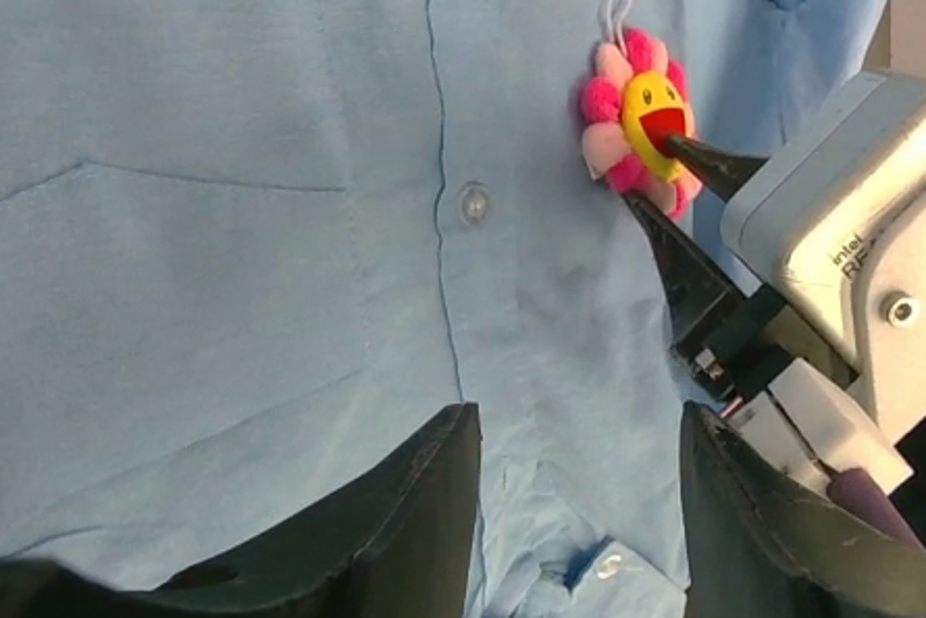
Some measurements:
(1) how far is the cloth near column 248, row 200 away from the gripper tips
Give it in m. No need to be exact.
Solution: 0.09m
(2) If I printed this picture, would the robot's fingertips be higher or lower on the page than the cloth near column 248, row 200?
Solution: lower
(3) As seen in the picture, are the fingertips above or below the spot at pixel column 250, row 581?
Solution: above
